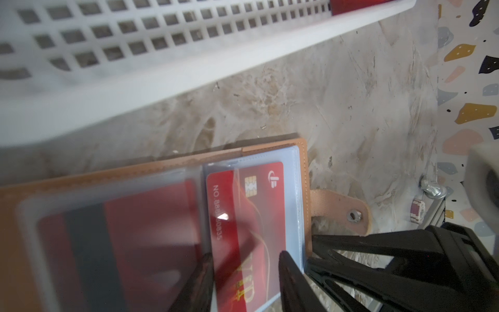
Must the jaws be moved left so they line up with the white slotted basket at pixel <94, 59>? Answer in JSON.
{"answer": true}
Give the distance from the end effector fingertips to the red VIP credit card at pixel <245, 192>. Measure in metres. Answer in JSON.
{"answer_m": 0.035}
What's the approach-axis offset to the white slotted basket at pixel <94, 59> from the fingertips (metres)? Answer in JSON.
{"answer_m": 0.015}
